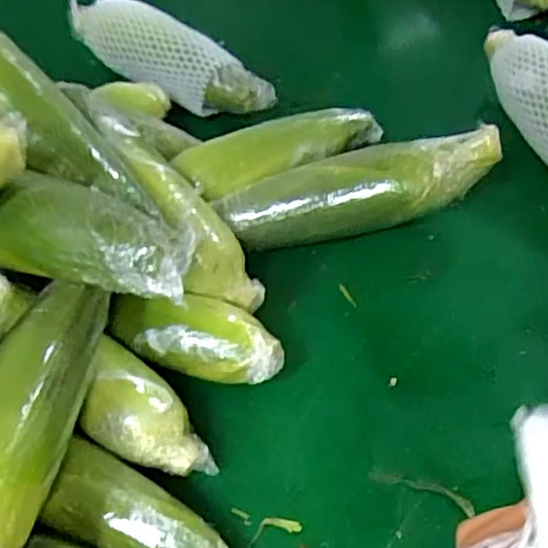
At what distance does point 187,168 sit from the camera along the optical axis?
1.987 ft

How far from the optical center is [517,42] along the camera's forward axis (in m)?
0.653

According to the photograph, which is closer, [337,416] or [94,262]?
[94,262]

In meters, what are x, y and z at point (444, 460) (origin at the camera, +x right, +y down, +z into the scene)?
(0.128, 0.140, 0.470)

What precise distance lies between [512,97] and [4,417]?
0.518 m

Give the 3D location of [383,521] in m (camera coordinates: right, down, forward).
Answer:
(0.078, 0.177, 0.447)

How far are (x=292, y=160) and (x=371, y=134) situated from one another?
0.309 feet

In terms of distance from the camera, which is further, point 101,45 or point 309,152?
point 101,45

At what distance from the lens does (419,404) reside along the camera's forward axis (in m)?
0.506

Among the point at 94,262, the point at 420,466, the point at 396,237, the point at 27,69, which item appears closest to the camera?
the point at 94,262

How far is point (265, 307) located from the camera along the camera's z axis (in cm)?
55.7

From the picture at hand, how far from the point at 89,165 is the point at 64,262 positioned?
10.2cm

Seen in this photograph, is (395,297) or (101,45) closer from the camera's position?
(395,297)

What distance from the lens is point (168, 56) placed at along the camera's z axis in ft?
2.371

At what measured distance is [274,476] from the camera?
0.478m

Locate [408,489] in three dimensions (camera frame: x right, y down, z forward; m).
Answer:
(0.098, 0.157, 0.455)

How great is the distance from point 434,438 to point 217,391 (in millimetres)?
172

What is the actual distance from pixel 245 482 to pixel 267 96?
1.341 feet

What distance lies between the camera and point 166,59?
72.6cm

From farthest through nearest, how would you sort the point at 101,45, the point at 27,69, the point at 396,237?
the point at 101,45, the point at 396,237, the point at 27,69

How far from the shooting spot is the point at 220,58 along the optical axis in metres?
0.706

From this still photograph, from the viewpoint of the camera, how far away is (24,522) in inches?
14.28

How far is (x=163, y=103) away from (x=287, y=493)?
0.423m
